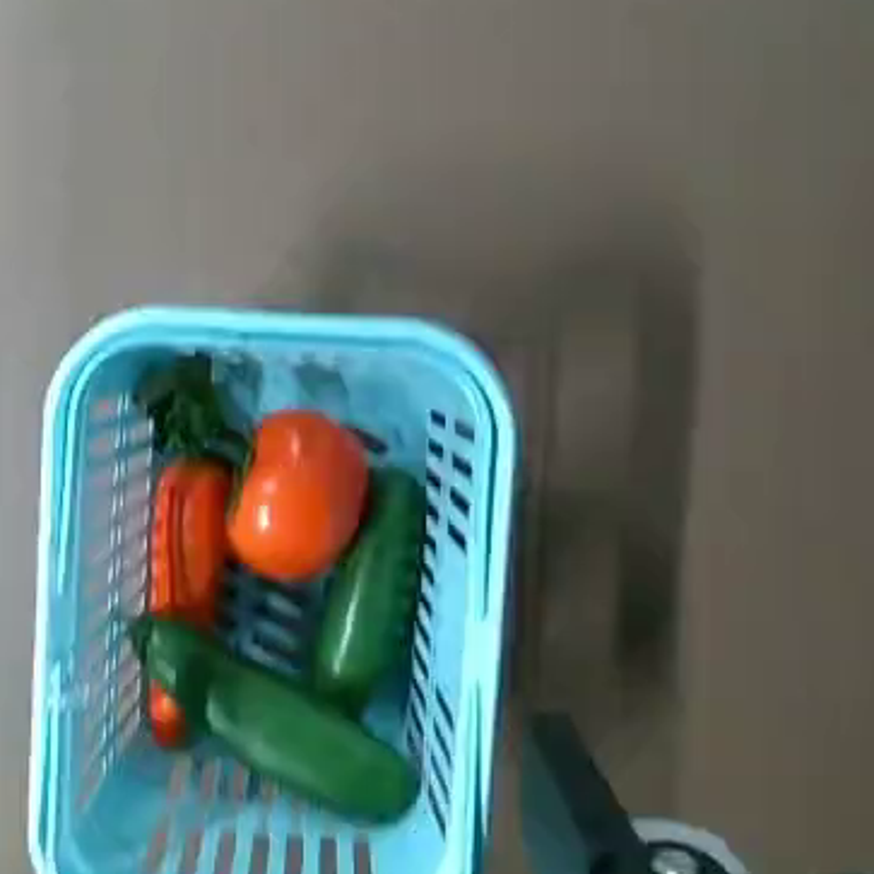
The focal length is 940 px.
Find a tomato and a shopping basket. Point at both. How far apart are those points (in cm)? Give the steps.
Tomato: at (294, 497), depth ≈ 46.5 cm
Shopping basket: at (92, 776), depth ≈ 45.0 cm
Difference across the image ≈ 16.6 cm
Depth difference = 46.5 - 45.0 = 1.5 cm
Total distance = sqrt(difference across the image^2 + depth difference^2) = sqrt(16.6^2 + 1.5^2) = 16.7 cm
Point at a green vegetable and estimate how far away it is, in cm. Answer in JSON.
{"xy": [306, 735], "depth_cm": 47.4}
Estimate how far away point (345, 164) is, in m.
0.53
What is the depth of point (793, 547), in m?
0.54
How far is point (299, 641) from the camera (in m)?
0.55
